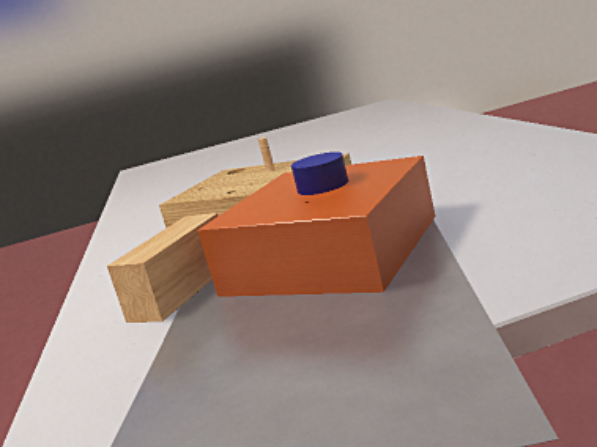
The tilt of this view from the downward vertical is 73 deg.
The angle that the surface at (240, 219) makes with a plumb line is 89 deg.
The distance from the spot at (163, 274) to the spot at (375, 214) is 0.195 metres.
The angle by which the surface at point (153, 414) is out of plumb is 90 deg.
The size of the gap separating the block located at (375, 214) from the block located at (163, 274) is 0.029 metres.
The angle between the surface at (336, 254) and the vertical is 0 deg.
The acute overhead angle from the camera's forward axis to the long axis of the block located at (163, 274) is 29 deg.
